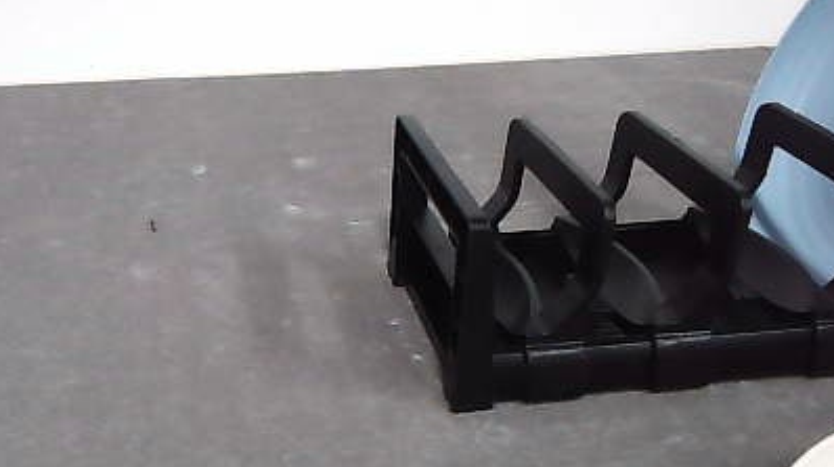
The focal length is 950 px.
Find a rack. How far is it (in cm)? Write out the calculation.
Pixel: (573, 308)
Edge pixels: (668, 134), (678, 388)
Apparent span = √((678 − 668)² + (388 − 134)²) = 254 px
Real span ≈ 10.6 cm
Distance from the camera = focal length × real span / apparent span = 950 × 10.6 / 254 = 39.6 cm
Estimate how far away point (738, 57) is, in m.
0.766
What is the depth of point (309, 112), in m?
0.671
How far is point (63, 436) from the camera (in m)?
0.352
